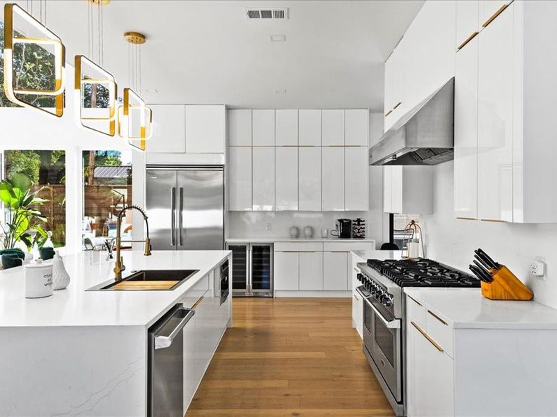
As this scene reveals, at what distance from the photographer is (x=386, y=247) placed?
20.5 feet

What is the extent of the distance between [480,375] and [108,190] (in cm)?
609

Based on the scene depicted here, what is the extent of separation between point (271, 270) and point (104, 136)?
324 centimetres

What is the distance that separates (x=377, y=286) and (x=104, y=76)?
7.66ft

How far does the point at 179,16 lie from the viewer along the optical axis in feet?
11.0

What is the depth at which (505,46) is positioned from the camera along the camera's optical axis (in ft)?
6.42

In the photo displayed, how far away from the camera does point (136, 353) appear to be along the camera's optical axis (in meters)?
1.72

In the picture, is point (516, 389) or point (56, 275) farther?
point (56, 275)

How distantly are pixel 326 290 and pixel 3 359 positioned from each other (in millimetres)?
4935

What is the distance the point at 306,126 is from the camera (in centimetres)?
652

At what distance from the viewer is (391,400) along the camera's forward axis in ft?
9.01

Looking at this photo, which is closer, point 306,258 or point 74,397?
point 74,397

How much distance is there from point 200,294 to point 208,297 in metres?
0.37

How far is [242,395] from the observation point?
299 centimetres

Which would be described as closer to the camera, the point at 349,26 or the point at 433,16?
the point at 433,16

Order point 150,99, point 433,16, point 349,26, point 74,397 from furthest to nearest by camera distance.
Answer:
point 150,99
point 349,26
point 433,16
point 74,397

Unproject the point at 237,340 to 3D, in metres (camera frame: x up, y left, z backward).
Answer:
(-1.29, 0.40, -4.20)

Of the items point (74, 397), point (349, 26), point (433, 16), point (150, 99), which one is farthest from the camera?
point (150, 99)

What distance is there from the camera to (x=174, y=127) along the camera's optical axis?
624 cm

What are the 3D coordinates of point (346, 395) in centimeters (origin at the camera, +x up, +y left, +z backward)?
(-131, -48, -301)

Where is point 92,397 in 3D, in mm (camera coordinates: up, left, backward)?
(-754, 740, -1710)

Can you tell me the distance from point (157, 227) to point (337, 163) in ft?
9.22

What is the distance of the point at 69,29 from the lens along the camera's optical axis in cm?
358
